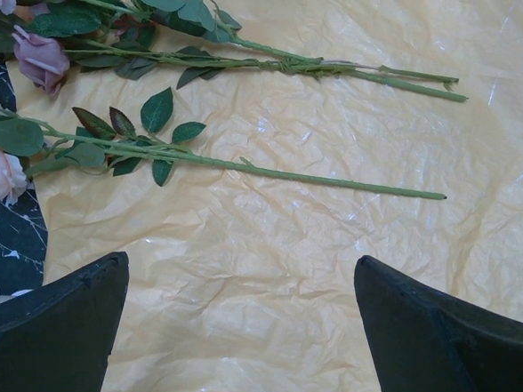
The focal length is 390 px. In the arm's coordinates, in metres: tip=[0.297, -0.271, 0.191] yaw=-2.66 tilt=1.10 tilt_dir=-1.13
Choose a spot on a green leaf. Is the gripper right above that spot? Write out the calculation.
Green leaf: pixel (156, 110)
Spot straight below the gripper: (226, 284)
Gap right in the picture: about -0.063 m
Gap up in the picture: about 0.149 m
Picture right, in the arm's axes = (cos(yaw), sin(yaw)) = (cos(-2.66), sin(-2.66)) = (-0.886, -0.463)
Picture up, in the arm's axes = (-sin(yaw), cos(yaw)) = (0.463, -0.886)
Move = gap right * picture right + gap up * picture up = -0.063 * (-0.886, -0.463) + 0.149 * (0.463, -0.886) = (0.125, -0.103) m
Target = tip + move = (0.297, -0.271) + (0.125, -0.103) = (0.422, -0.374) m
Distance to move = sqrt(0.125^2 + (-0.103)^2) = 0.162 m
Lined up (within 0.02 m)? 0.162 >= 0.02, so no
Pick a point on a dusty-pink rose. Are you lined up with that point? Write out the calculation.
Dusty-pink rose: pixel (39, 53)
Spot straight below the gripper: (226, 284)
Gap right in the picture: about -0.149 m
Gap up in the picture: about 0.174 m
Picture right, in the arm's axes = (cos(yaw), sin(yaw)) = (cos(-2.66), sin(-2.66)) = (-0.886, -0.463)
Picture up, in the arm's axes = (-sin(yaw), cos(yaw)) = (0.463, -0.886)
Move = gap right * picture right + gap up * picture up = -0.149 * (-0.886, -0.463) + 0.174 * (0.463, -0.886) = (0.213, -0.085) m
Target = tip + move = (0.297, -0.271) + (0.213, -0.085) = (0.510, -0.356) m
Distance to move = sqrt(0.213^2 + (-0.085)^2) = 0.229 m
Lined up (within 0.02 m)? 0.229 >= 0.02, so no
